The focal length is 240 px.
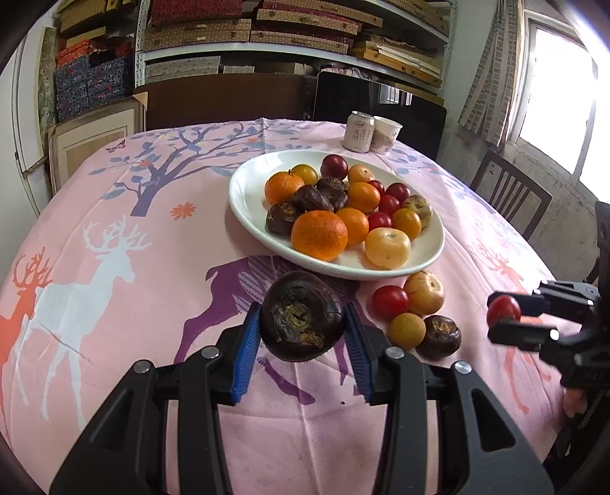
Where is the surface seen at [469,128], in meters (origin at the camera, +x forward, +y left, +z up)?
(1.092, -1.102, 0.804)

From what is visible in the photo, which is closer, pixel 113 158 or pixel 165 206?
pixel 165 206

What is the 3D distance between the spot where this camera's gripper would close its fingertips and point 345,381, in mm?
63

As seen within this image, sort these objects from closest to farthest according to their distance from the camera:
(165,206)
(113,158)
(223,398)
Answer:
(223,398)
(165,206)
(113,158)

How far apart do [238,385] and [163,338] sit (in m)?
0.110

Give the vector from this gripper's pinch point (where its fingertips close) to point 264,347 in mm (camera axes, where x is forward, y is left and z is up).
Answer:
(24, 26, -33)

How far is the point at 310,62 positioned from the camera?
104.3cm

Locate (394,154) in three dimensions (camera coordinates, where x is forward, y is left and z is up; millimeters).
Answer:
(523, -233, 244)

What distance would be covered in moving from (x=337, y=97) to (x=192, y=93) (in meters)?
0.743

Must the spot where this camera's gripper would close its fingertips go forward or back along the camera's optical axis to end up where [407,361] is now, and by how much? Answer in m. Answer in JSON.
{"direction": "back", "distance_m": 0.060}

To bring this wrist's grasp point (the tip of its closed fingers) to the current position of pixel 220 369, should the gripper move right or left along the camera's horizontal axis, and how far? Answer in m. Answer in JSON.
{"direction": "left", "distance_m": 0.029}

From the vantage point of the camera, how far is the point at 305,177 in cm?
27.7

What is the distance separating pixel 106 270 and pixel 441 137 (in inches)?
76.75

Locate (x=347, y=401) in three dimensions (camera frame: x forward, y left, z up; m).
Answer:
(0.130, -0.030, -0.099)

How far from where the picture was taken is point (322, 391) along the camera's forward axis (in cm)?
13.5

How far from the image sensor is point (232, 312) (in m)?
0.170

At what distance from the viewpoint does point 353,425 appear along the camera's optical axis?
0.384ft

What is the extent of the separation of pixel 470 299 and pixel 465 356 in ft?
0.252

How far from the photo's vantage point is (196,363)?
0.070 meters

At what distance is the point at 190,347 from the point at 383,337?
129 millimetres

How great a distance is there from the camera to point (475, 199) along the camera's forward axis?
40.2 centimetres

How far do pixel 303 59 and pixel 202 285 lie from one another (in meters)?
1.394

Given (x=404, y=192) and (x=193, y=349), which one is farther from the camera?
(x=404, y=192)

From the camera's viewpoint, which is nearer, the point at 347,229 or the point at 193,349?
the point at 193,349

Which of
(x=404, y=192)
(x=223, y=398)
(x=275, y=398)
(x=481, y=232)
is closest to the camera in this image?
(x=223, y=398)

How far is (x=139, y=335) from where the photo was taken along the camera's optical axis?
137mm

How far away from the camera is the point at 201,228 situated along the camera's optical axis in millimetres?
233
